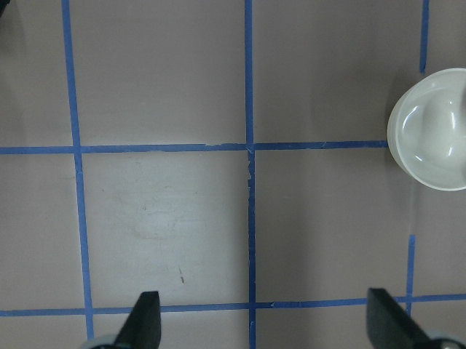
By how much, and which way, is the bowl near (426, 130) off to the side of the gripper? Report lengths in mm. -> 255 mm to the right.
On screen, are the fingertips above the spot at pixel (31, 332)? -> Yes.
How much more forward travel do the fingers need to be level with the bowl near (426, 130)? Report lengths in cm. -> 32.9 cm.
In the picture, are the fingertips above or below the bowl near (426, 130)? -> Below.
